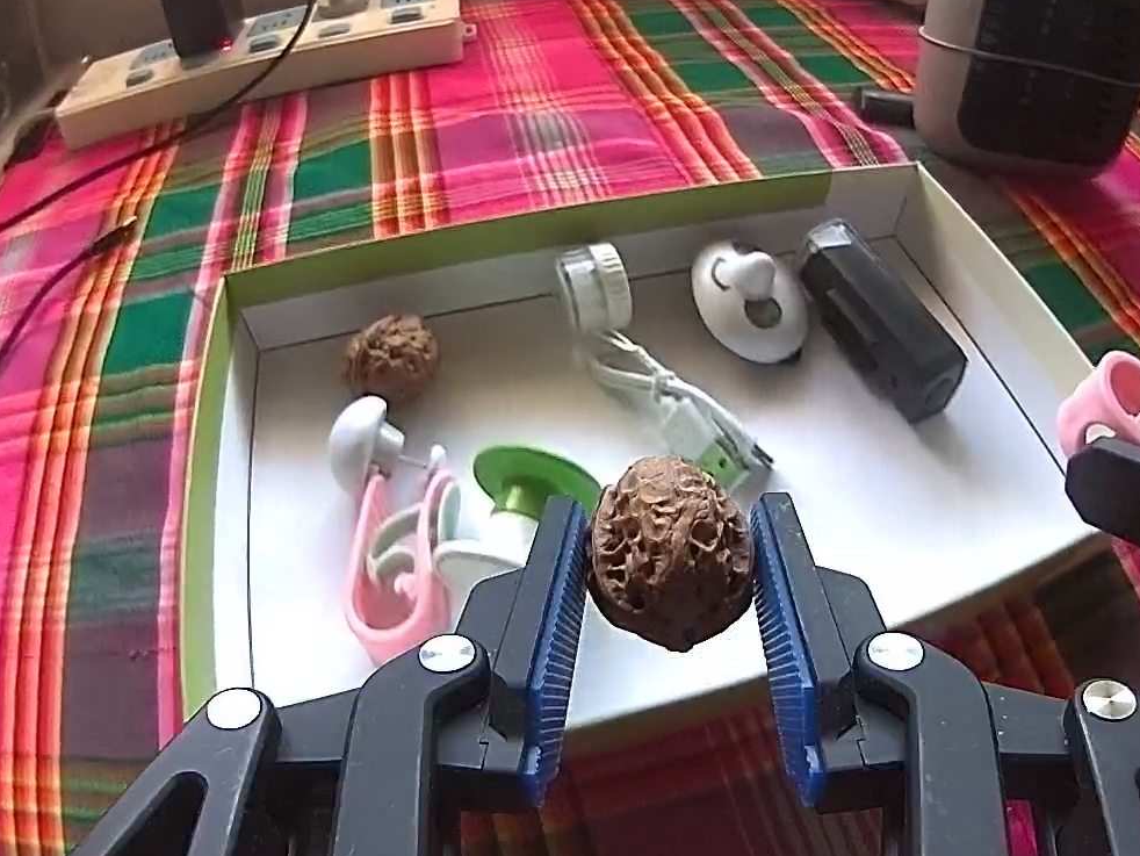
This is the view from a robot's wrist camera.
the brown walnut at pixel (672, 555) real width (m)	0.029
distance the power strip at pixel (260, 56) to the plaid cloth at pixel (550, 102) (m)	0.166
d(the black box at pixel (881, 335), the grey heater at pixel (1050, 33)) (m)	0.172
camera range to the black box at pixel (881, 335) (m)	0.203
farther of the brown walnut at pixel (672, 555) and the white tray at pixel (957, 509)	white tray
